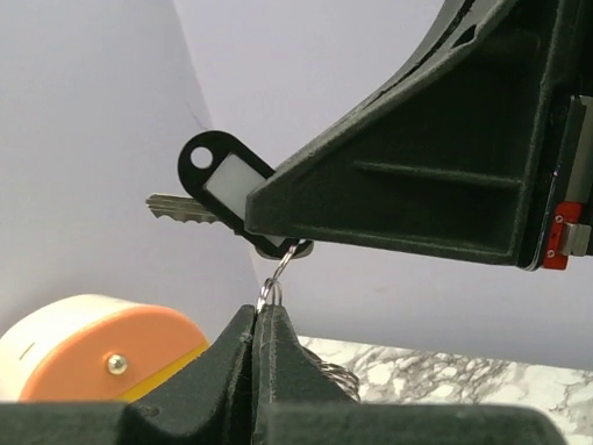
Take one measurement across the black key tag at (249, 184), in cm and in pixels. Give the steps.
Actual span ≈ 2.2 cm
Endpoints: (220, 220), (266, 164)
Span in the image = √((266 - 220)² + (220 - 164)²) = 72 px
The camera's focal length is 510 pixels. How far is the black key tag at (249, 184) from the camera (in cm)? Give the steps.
Depth = focal length × actual span / span in the image = 510 × 2.2 / 72 = 15.6 cm
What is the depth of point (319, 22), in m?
0.71
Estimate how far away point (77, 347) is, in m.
0.49
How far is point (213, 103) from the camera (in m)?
0.88
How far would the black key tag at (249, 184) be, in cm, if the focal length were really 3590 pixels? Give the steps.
Depth = focal length × actual span / span in the image = 3590 × 2.2 / 72 = 109.7 cm
